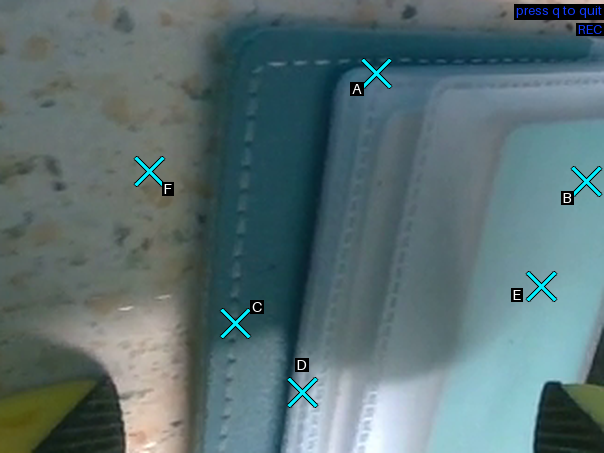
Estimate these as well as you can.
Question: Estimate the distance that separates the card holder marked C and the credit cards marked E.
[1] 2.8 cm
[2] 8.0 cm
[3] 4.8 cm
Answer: 3

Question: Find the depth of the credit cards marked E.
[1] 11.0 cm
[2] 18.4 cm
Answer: 1

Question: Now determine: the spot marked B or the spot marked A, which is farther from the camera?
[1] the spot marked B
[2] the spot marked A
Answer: 1

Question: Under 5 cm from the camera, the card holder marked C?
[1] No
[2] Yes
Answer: 1

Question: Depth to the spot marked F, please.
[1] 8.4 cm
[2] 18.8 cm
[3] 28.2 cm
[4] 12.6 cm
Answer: 1

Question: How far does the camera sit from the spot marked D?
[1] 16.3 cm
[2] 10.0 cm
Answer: 2

